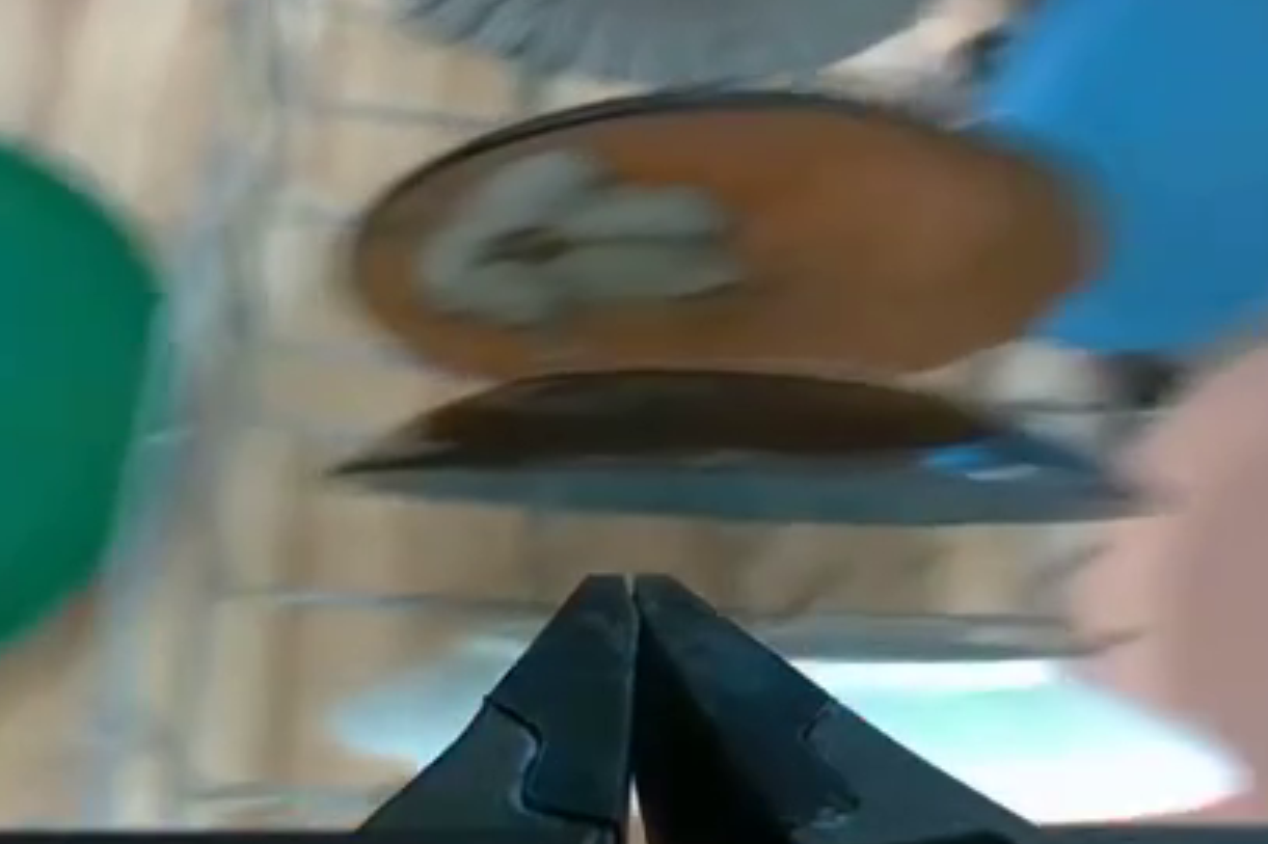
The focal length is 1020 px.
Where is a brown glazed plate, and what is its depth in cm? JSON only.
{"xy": [911, 232], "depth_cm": 28.3}
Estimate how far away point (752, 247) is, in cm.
29.2
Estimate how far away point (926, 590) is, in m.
0.43
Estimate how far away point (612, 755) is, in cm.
6.8
